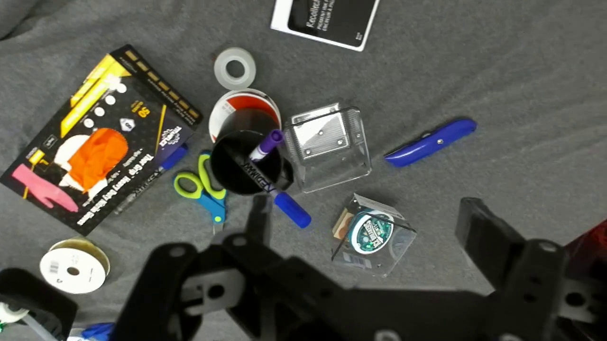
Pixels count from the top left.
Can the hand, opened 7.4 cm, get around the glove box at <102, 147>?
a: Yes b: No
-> a
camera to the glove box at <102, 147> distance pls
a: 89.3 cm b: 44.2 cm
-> b
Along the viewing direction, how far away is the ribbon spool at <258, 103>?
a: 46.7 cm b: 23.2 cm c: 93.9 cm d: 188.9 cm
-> a
